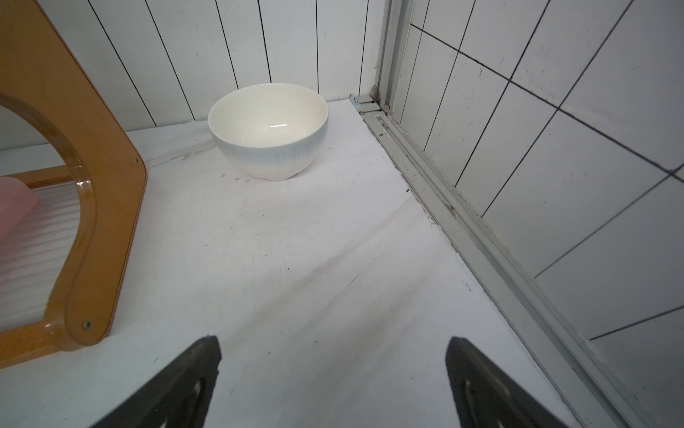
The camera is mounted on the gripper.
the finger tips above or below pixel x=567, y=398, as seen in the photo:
above
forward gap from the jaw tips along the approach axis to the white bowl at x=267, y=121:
24.3 cm
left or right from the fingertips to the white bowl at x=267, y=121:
left
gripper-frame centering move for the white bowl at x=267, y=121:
8.4 cm left, then 5.2 cm up
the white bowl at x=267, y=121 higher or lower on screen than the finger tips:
higher
